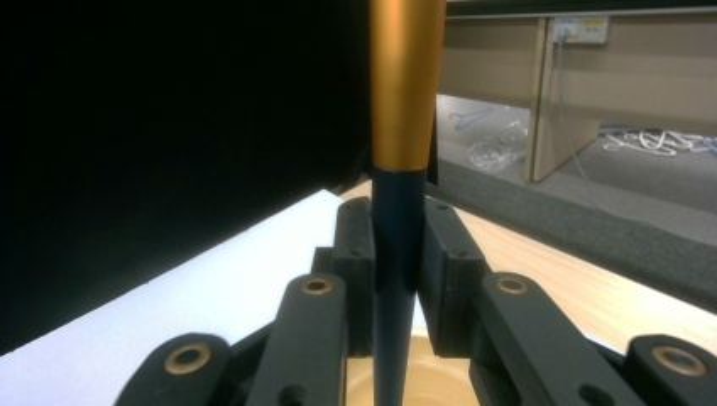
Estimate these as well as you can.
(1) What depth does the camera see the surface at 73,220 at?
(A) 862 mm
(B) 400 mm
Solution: (B)
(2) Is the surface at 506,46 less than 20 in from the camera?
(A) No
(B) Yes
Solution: (A)
